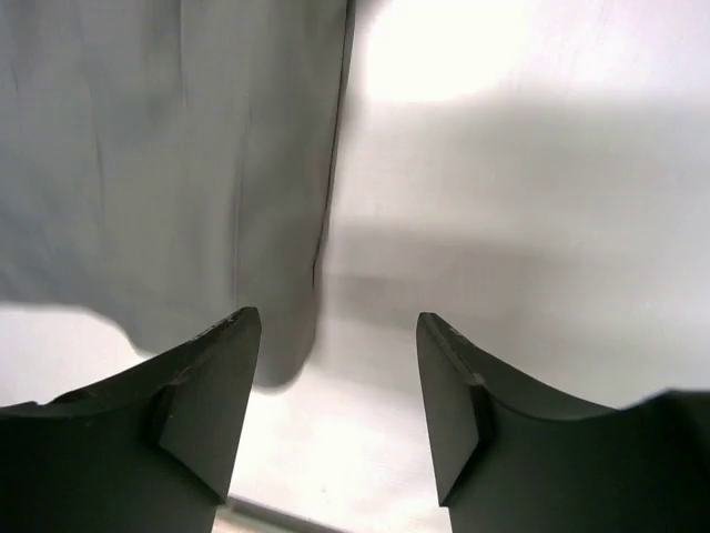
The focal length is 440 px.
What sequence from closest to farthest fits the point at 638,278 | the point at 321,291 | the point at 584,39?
the point at 584,39 → the point at 638,278 → the point at 321,291

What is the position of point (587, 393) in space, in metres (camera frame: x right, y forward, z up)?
(0.101, 0.187, -0.052)

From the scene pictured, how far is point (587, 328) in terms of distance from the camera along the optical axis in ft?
0.568

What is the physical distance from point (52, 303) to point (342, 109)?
240mm

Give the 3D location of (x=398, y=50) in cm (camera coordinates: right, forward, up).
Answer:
(1.5, 14.8, 7.6)

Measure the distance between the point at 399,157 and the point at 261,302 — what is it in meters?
0.082

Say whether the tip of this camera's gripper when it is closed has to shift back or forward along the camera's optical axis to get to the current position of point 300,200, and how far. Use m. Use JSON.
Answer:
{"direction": "forward", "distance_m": 0.024}

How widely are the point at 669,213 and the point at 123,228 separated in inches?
9.22

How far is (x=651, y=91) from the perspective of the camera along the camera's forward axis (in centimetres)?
13.1

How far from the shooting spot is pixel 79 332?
29.0 cm

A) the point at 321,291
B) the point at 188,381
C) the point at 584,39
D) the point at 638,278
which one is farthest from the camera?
the point at 321,291

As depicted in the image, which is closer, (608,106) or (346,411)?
(608,106)

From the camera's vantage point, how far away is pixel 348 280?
20.0 centimetres

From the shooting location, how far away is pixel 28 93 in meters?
0.202

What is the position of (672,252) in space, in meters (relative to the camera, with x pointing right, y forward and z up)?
(0.111, 0.150, 0.007)

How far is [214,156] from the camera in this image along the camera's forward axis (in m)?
0.169

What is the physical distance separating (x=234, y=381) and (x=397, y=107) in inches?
4.27

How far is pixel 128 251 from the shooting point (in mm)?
224

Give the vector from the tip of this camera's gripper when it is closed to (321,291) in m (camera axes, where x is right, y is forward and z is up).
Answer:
(-0.010, 0.058, 0.008)

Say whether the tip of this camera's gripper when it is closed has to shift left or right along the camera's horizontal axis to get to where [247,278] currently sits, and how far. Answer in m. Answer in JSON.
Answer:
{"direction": "left", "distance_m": 0.038}

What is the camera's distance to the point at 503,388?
0.082 m

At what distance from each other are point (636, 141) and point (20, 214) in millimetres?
299

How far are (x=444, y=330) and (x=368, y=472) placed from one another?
0.176 m

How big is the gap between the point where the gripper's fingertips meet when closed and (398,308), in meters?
0.055

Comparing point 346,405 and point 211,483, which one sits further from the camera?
point 346,405

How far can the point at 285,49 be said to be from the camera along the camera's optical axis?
0.472ft
